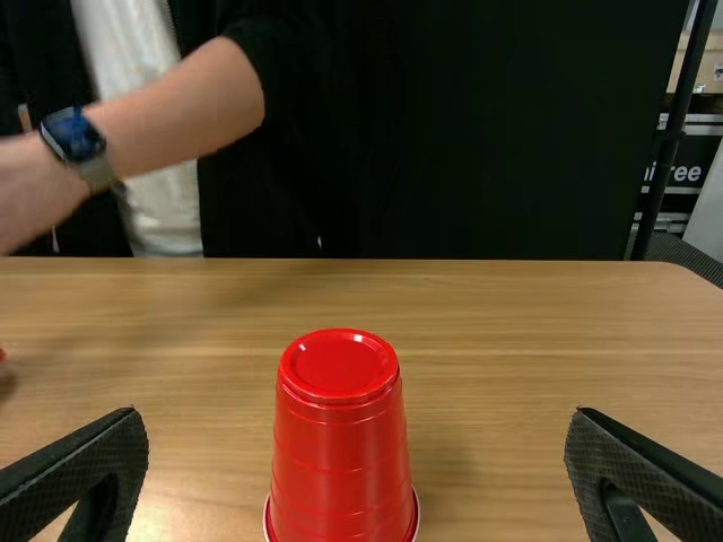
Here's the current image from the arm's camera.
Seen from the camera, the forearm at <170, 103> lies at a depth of 40.9 centimetres.
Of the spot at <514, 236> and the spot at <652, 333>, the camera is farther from the spot at <514, 236>.
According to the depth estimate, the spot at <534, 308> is 50.5 centimetres from the camera.
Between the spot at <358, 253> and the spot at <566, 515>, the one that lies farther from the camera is the spot at <358, 253>.
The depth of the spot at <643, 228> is 101.6 centimetres.
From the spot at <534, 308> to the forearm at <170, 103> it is 44.2 centimetres.
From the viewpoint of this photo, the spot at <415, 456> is 31.3 centimetres away.
